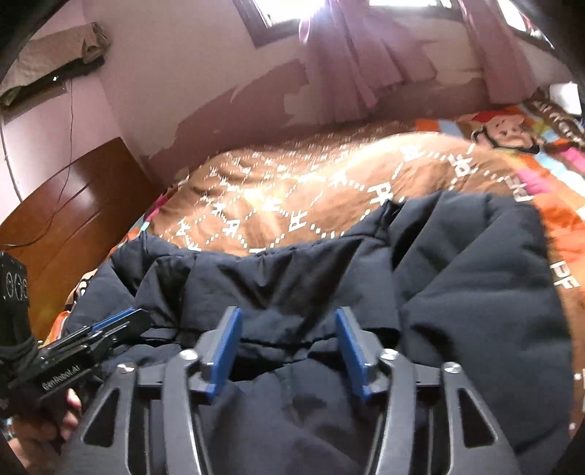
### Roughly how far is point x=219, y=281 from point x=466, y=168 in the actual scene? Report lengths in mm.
269 mm

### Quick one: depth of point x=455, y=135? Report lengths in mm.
419 mm

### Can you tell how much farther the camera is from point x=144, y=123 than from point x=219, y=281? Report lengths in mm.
670 mm

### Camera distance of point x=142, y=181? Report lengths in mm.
977 mm

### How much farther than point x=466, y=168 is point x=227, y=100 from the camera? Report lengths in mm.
590 mm

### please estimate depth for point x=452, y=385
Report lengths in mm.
51 mm

